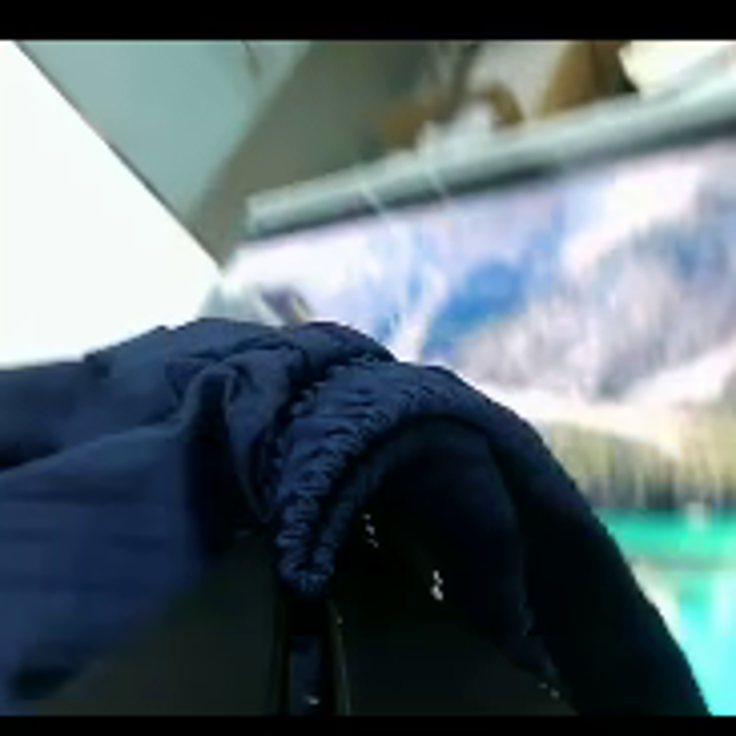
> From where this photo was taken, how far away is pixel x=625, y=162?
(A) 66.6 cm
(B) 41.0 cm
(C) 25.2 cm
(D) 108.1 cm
(D) 108.1 cm
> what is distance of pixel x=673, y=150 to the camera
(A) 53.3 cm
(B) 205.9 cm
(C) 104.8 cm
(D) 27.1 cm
(C) 104.8 cm
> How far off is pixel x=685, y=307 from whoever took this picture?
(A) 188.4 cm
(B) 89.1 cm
(B) 89.1 cm
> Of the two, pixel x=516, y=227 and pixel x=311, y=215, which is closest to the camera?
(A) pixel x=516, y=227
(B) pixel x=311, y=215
(A) pixel x=516, y=227
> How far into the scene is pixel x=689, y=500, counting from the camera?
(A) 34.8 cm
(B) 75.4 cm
(B) 75.4 cm
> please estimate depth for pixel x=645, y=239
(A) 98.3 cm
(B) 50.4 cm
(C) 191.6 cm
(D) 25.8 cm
(A) 98.3 cm
